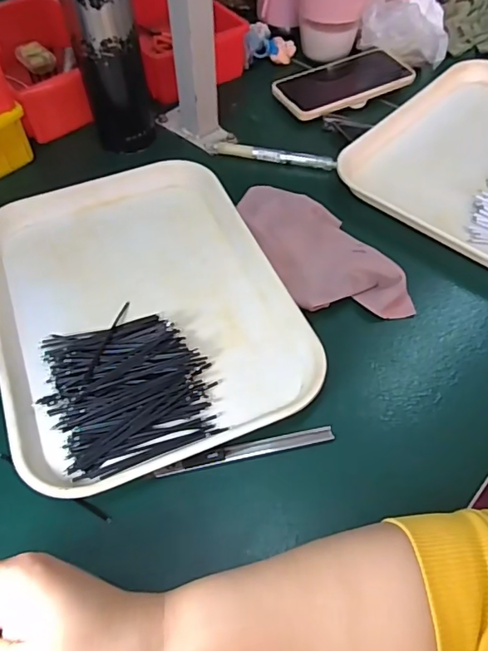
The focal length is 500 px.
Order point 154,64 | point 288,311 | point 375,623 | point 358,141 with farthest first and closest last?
point 154,64 → point 358,141 → point 288,311 → point 375,623

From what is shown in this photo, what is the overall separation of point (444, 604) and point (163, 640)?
131 mm

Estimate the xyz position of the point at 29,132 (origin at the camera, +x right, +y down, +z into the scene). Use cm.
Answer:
(-23.3, -20.8, 55.1)

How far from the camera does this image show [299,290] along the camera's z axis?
41.9 centimetres

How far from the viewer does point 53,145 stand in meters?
0.56

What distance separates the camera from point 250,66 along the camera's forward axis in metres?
0.64

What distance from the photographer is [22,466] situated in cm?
32.0

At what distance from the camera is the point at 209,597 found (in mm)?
225

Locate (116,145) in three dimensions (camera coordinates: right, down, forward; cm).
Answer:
(-13.7, -19.4, 54.7)

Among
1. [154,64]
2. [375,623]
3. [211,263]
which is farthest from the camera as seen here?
[154,64]

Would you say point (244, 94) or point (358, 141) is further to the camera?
point (244, 94)

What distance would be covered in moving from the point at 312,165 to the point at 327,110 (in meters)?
0.09

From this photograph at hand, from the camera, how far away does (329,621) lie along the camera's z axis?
223mm

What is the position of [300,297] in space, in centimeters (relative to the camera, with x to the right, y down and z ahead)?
(4.7, -2.3, 41.5)

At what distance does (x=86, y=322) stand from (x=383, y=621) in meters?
0.31

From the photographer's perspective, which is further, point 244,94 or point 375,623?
point 244,94

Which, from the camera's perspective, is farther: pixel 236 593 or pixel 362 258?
pixel 362 258

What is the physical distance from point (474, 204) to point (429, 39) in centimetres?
26.5

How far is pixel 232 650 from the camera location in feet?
0.70

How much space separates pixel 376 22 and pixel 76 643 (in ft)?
2.21

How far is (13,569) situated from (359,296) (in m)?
0.31

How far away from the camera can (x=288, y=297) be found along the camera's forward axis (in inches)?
15.88

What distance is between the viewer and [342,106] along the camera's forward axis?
58.9 centimetres
